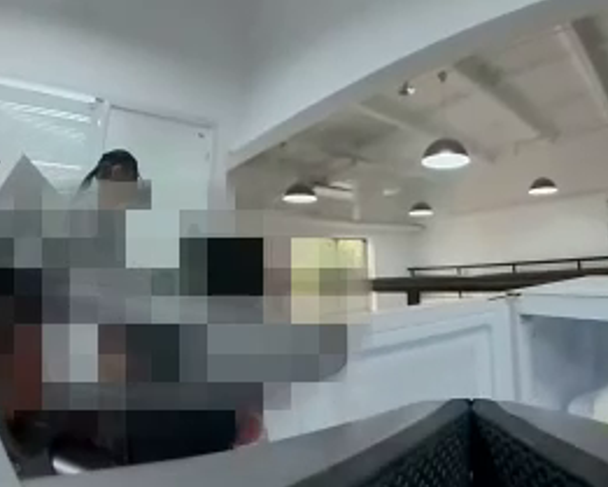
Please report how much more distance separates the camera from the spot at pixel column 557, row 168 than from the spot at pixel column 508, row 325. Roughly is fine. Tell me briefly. Roughly 377 cm.
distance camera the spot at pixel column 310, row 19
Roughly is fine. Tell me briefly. 249 cm, roughly.
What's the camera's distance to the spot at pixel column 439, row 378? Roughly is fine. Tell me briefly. 44 cm from the camera.
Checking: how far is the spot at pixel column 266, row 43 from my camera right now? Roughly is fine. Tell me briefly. Looks like 308 cm.
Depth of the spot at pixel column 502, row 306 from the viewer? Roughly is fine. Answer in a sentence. Its depth is about 45 cm.
